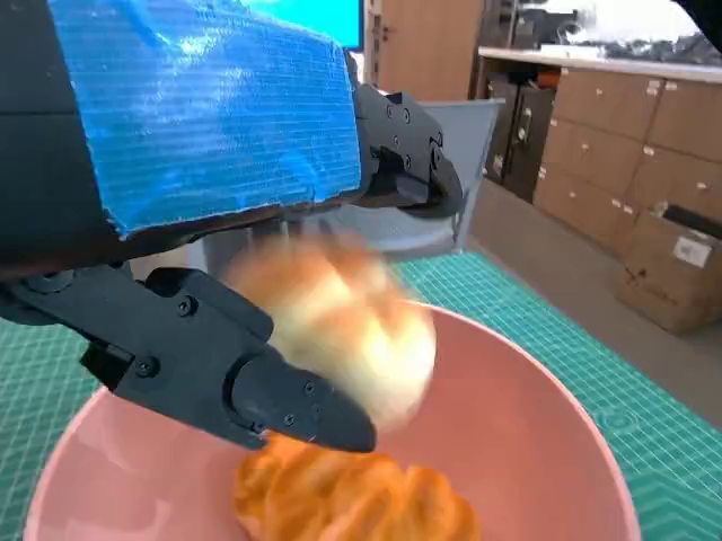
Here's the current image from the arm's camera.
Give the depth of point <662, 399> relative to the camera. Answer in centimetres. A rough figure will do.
approx. 32cm
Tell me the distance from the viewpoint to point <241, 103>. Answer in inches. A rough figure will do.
approx. 3in
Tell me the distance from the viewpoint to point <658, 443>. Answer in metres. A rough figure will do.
approx. 0.28m
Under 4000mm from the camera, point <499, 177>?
yes
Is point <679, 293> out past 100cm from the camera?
yes
